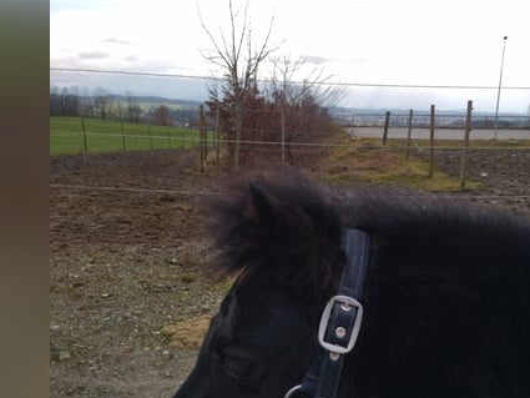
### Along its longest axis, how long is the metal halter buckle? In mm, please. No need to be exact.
60 mm

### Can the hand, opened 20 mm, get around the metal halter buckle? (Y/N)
N

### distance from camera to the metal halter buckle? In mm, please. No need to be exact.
723 mm

